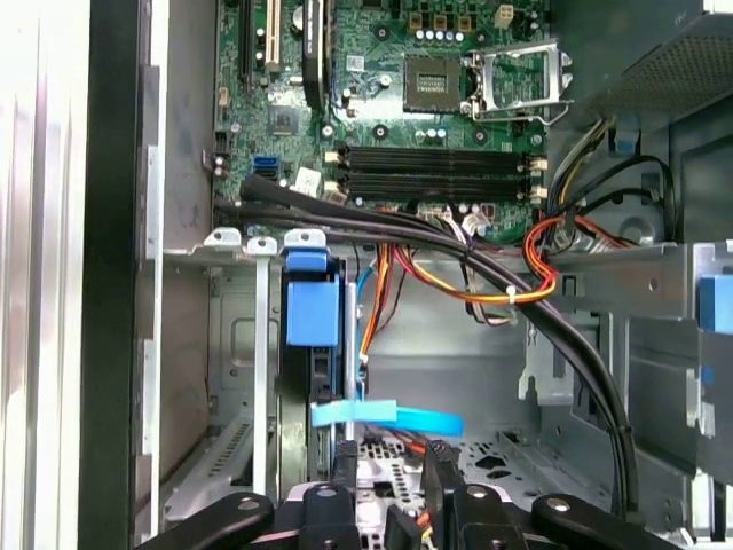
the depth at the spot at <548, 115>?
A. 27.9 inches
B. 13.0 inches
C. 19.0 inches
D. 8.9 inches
B
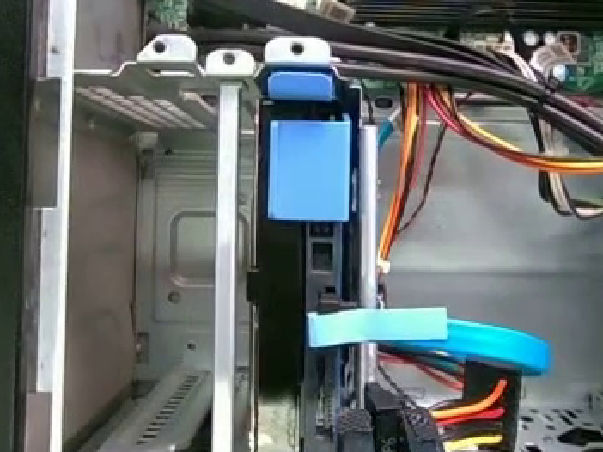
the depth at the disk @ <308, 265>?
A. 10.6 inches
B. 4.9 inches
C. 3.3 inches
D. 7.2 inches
D
